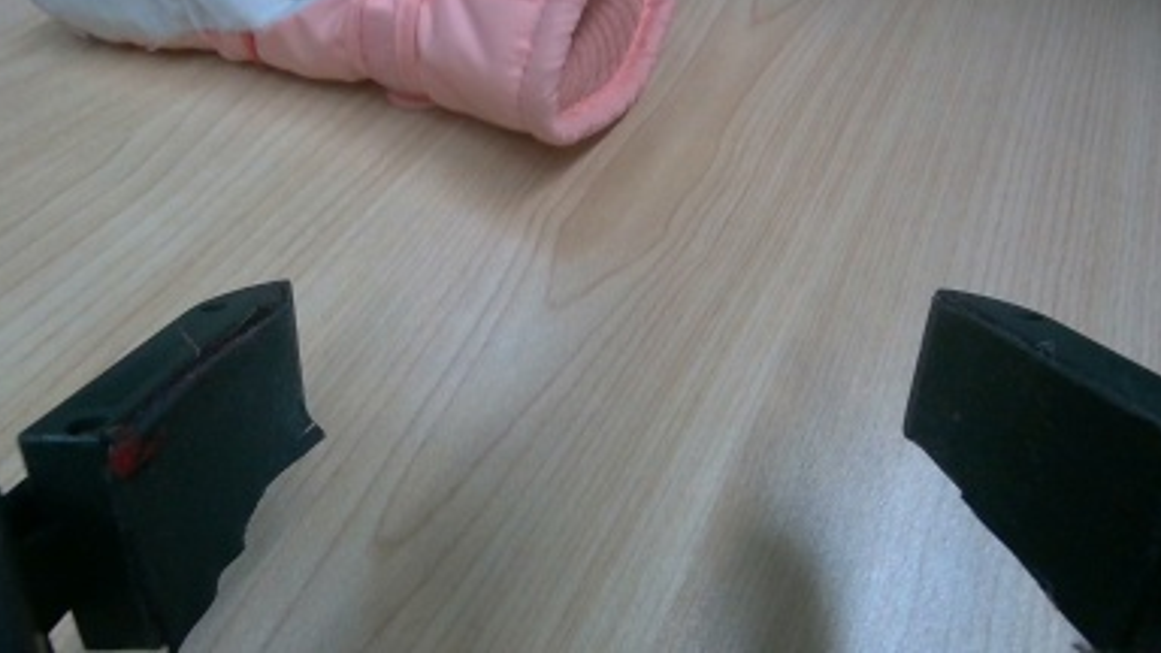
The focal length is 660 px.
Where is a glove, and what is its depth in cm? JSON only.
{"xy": [503, 22], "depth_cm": 14.4}
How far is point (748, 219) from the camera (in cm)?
15.5
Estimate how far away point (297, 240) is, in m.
0.154
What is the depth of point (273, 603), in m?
0.105
